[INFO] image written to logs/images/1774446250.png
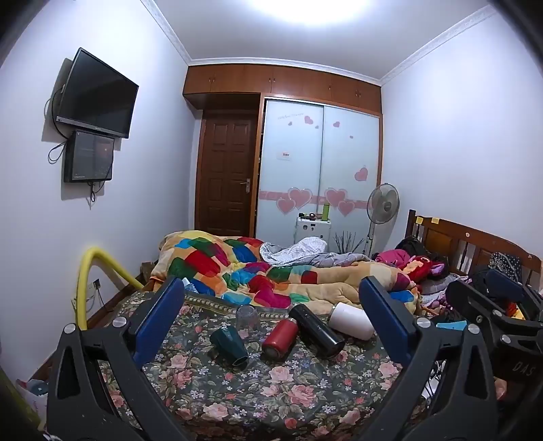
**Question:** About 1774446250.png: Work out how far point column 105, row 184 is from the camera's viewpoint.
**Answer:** Approximately 1.10 meters.

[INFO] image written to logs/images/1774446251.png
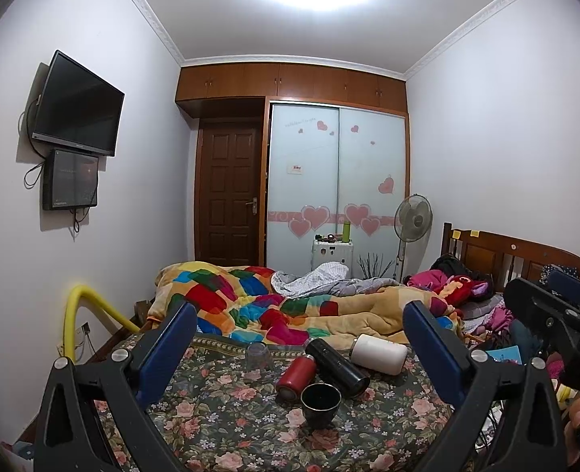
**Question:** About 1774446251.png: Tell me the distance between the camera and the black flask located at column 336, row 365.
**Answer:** Approximately 0.50 meters.

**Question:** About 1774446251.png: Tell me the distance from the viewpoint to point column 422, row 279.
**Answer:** Approximately 1.50 meters.

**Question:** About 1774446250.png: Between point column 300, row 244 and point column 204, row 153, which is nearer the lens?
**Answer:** Point column 300, row 244.

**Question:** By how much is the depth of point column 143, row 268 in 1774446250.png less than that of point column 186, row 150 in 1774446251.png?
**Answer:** 1.07 meters.

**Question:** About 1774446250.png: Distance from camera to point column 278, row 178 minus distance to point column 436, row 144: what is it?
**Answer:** Approximately 1.09 meters.

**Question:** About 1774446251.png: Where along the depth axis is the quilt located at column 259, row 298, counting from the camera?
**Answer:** Approximately 1.16 meters.

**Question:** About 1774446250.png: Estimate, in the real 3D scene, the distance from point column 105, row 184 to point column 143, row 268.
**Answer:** Approximately 0.90 meters.

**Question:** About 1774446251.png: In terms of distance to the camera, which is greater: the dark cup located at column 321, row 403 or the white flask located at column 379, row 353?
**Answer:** The white flask.

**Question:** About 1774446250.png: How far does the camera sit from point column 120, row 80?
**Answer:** Approximately 0.90 meters.

